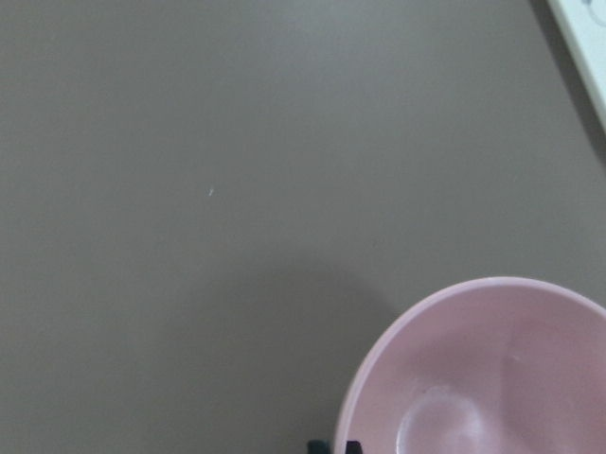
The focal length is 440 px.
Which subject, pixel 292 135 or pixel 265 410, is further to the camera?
pixel 292 135

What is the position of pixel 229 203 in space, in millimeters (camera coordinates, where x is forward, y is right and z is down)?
(234, -39, -14)

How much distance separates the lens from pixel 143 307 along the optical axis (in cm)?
21.4

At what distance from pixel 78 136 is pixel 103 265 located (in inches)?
2.72

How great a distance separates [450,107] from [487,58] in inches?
1.93

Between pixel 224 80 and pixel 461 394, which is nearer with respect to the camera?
pixel 461 394

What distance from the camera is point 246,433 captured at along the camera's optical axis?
210 mm

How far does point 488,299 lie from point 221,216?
0.440 feet

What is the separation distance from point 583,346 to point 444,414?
6.9cm

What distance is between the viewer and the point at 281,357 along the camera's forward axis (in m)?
0.220

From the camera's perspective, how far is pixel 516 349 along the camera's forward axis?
19.3 centimetres

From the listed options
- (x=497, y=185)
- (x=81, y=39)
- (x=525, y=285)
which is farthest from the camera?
(x=497, y=185)

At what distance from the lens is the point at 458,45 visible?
0.286 metres

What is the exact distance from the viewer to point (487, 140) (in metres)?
0.273

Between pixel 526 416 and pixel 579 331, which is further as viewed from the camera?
pixel 526 416

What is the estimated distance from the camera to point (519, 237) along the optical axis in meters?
0.261

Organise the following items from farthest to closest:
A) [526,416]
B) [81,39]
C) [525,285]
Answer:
[81,39] > [526,416] > [525,285]

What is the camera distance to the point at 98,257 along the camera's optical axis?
21.5cm

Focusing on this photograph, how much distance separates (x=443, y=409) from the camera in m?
0.209

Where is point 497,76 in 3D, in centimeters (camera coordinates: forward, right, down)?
(28.6, 12.6, -10.0)

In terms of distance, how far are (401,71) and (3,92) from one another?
8.74 inches

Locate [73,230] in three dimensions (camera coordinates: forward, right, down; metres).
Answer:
(0.216, -0.113, 0.000)

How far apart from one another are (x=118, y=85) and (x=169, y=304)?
121mm
